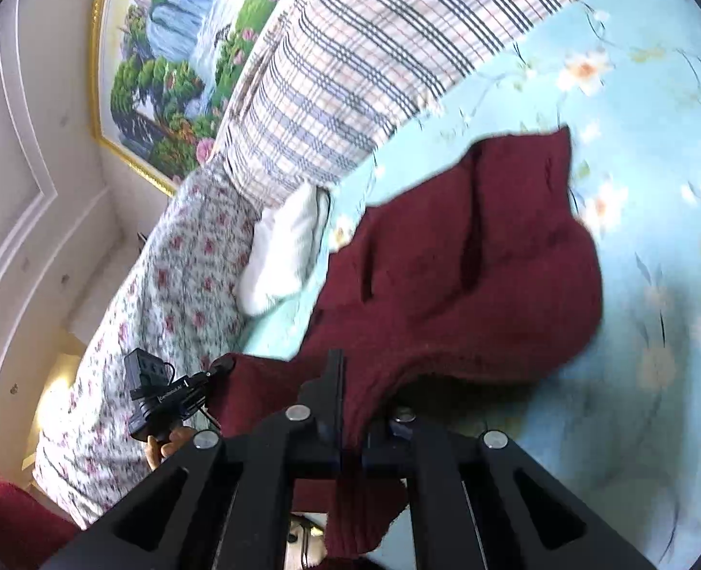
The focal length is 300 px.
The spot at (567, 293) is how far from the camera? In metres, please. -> Its depth is about 0.170 m.
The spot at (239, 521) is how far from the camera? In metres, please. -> Its depth is about 0.044 m.
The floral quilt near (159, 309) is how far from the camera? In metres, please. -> Its depth is about 0.616 m.
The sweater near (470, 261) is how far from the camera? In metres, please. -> Its depth is about 0.269 m.
